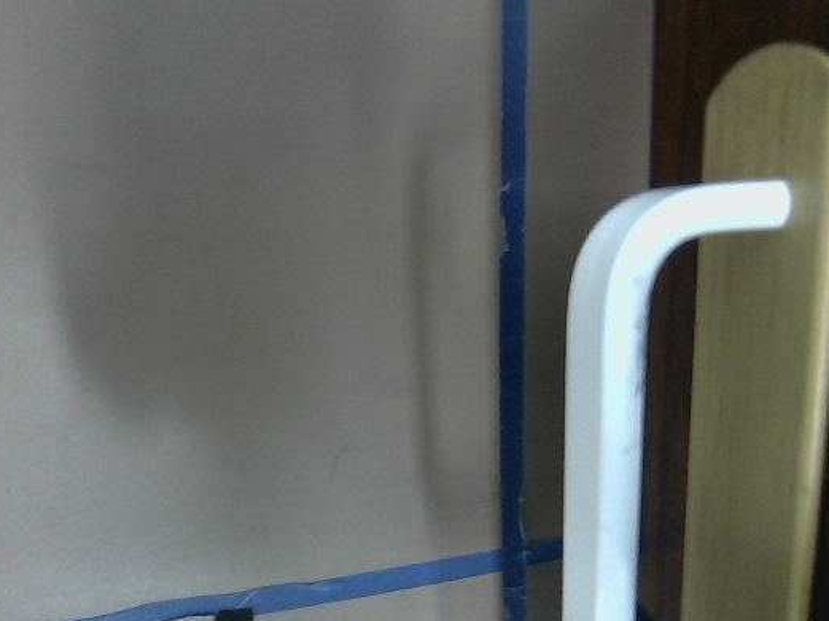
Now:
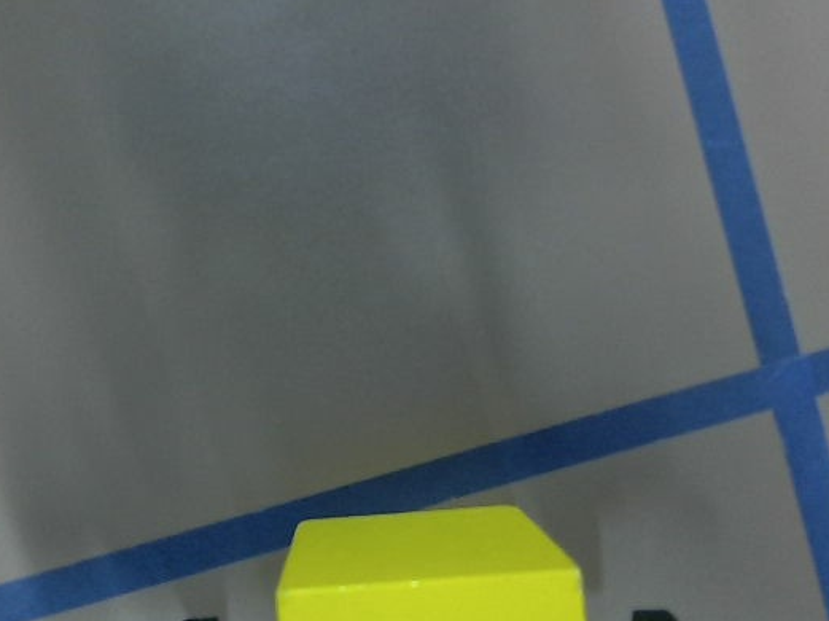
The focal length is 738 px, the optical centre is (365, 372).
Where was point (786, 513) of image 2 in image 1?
out of view
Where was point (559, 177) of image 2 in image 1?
out of view
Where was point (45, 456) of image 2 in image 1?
out of view
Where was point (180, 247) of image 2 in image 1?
out of view
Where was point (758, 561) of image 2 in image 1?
out of view
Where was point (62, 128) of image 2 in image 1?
out of view
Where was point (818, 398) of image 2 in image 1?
out of view
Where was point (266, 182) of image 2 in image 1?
out of view
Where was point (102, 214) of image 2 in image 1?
out of view
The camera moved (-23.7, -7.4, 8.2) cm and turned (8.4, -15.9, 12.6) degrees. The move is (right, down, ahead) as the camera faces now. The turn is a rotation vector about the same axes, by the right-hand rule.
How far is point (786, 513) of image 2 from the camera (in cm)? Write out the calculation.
In image 1: out of view, so can't triangulate
Depth by eye ≈ 16.9 cm
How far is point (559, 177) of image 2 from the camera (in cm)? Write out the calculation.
In image 1: out of view, so can't triangulate
Depth by eye ≈ 16.7 cm
